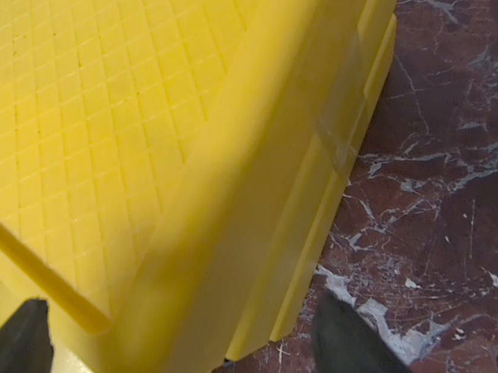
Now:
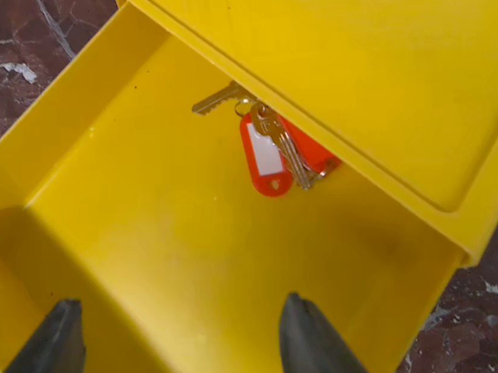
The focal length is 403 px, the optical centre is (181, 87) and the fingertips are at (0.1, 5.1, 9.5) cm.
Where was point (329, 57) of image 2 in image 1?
[22, 129]
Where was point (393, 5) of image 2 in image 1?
[96, 31]
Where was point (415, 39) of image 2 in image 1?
[116, 66]
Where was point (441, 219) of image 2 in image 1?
[91, 343]
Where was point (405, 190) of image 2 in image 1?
[58, 309]
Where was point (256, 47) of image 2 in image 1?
out of view
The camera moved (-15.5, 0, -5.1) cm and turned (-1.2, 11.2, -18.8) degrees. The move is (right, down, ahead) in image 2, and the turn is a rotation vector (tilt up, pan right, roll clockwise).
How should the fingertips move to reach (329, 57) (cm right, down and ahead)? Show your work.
Match in image 1: (22, 129)
Lens distortion: small
Without the rotation = (22, 129) rotated by (1.2, -11.2, 18.8) degrees = (-81, 52)
Disparity in x = -81 - 329 = -410 px
Pixels from centre = -81 - 181 = -262 px
Depth = (focal length * move right - pixels from centre * move ahead) / disparity = (403 * (-15.5) - (-262) * (-5.1)) / (-410) = (-6246.5 - 1336.2) / (-410) = -7582.7 / (-410) = 18.5 cm
Right of the camera = (x - centre x) * depth / focal length = (329 - 181) * 18.5 / 403 = 6.8 cm
Down from the camera = (y - centre y) * depth / focal length = (57 - 87) * 18.5 / 403 = -1.4 cm
From the fingertips = (right, down, depth) - fingertips = (6.8, -1.4, 18.5) - (0.1, 5.1, 9.5) = (6.7, -6.5, 9.0) cm
Would the fingertips close on that exact spot? no
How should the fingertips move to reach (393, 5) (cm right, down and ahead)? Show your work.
Match in image 1: (96, 31)
Lens distortion: small
Without the rotation = (96, 31) rotated by (1.2, -11.2, 18.8) degrees = (36, -20)
Disparity in x = 36 - 393 = -357 px
Pixels from centre = 36 - 181 = -145 px
Depth = (focal length * move right - pixels from centre * move ahead) / disparity = (403 * (-15.5) - (-145) * (-5.1)) / (-357) = (-6246.5 - 739.5) / (-357) = -6986 / (-357) = 19.6 cm
Right of the camera ≈ 10.3 cm
Down from the camera ≈ -3.7 cm
From the fingertips = (right, down, depth) - fingertips = (10.3, -3.7, 19.6) - (0.1, 5.1, 9.5) = (10.2, -8.8, 10.1) cm
Would the fingertips close on that exact spot? no
